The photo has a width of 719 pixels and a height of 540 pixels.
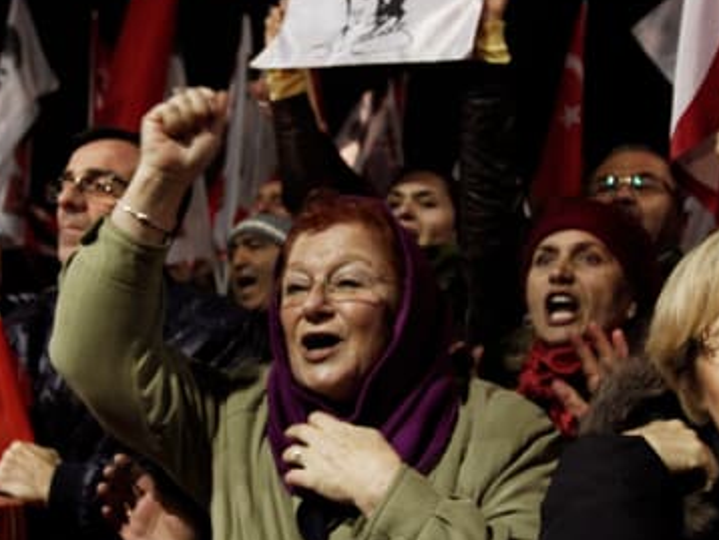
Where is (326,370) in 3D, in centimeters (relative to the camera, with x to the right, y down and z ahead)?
(-6, 19, 199)

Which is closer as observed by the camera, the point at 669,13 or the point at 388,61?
the point at 388,61

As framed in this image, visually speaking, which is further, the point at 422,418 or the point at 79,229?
the point at 79,229

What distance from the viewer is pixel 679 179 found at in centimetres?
428

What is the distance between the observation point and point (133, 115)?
436 centimetres

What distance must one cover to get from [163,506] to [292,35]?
1744mm

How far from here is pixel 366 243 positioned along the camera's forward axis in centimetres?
209

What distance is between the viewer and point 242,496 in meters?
1.93

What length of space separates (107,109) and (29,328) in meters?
2.03

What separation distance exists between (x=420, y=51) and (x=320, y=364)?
4.40 ft

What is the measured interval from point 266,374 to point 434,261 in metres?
1.62

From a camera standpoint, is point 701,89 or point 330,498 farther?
point 701,89

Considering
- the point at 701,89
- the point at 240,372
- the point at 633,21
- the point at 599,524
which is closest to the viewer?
the point at 599,524

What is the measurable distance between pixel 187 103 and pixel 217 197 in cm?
543

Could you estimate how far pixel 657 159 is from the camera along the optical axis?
12.7 feet

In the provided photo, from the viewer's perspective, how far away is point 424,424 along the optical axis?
6.29 ft

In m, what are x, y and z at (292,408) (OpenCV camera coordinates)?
(-0.13, 0.27, 1.99)

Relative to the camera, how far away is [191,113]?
2035mm

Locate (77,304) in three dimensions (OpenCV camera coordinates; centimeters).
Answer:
(-53, 6, 193)

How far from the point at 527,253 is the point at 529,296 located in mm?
166

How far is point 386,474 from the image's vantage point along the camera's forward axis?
1721 millimetres

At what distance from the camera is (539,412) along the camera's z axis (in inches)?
79.2

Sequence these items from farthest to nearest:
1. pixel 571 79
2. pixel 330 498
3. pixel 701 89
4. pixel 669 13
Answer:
pixel 571 79
pixel 669 13
pixel 701 89
pixel 330 498
